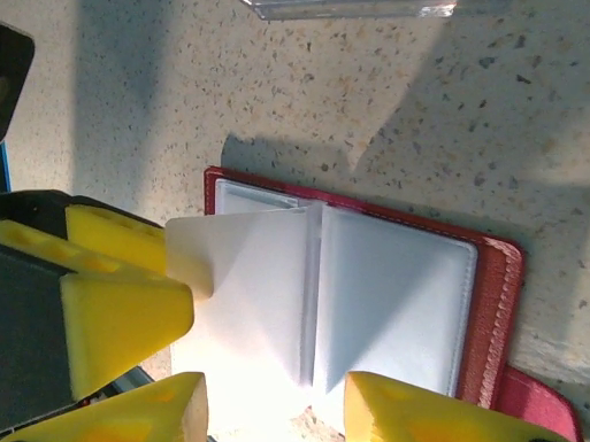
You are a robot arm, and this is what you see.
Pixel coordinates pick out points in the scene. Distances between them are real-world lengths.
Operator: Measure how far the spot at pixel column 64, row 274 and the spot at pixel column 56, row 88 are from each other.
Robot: 354 millimetres.
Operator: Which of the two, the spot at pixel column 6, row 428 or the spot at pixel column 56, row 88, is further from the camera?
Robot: The spot at pixel column 56, row 88.
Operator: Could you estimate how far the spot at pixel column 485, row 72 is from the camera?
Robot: 135 millimetres.
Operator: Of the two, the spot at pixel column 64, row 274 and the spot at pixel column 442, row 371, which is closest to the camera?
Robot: The spot at pixel column 64, row 274.
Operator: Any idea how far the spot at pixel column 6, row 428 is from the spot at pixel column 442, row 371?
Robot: 132 millimetres.
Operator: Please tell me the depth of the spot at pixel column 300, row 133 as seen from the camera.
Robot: 191 millimetres.
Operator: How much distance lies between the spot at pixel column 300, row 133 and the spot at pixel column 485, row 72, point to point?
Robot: 78 millimetres.
